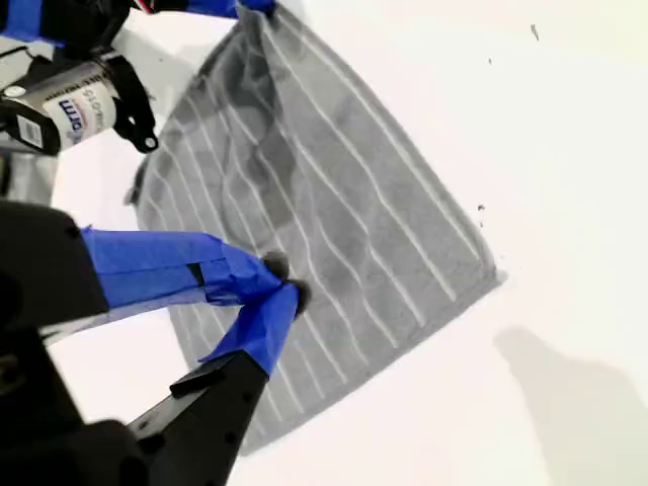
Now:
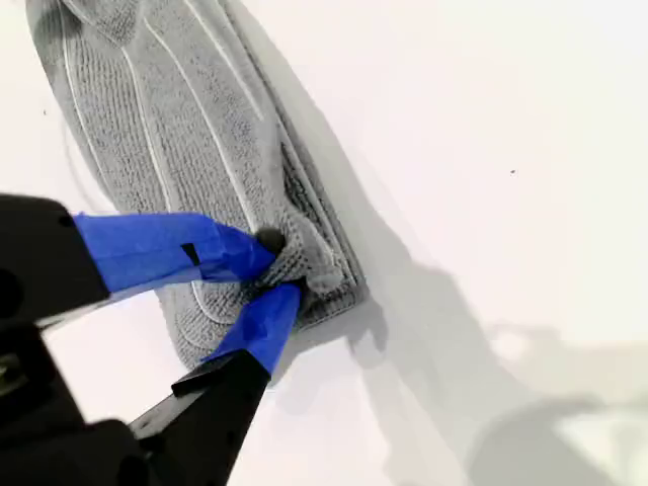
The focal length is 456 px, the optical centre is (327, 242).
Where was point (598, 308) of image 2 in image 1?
[451, 362]
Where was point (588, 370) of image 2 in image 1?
[450, 395]
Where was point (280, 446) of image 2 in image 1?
[296, 457]
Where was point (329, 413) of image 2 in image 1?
[327, 431]
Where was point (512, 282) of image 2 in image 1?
[417, 350]
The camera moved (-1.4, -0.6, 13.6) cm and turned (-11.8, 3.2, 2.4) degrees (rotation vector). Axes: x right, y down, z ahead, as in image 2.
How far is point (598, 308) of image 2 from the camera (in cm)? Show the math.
Match in image 1: (451, 362)
Lens distortion: small
Corrected for the turn = (451, 362) rotated by (11.8, -3.2, -2.4) degrees = (423, 260)
Parallax in x = 423 − 598 = -175 px
Pixels from centre = 423 − 327 = 96 px
Depth = (focal length × move right − pixels from centre × move ahead) ÷ parallax = (456 × (-1.4) − 96 × 13.6) ÷ (-175) = (-638.4 − 1305.6) ÷ (-175) = -1944 ÷ (-175) = 11.1 cm
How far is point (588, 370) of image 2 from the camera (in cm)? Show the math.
Match in image 1: (450, 395)
Lens distortion: small
Corrected for the turn = (450, 395) rotated by (11.8, -3.2, -2.4) degrees = (422, 290)
Parallax in x = 422 − 588 = -166 px
Pixels from centre = 422 − 327 = 95 px
Depth = (focal length × move right − pixels from centre × move ahead) ÷ parallax = (456 × (-1.4) − 95 × 13.6) ÷ (-166) = (-638.4 − 1292) ÷ (-166) = -1930.4 ÷ (-166) = 11.6 cm
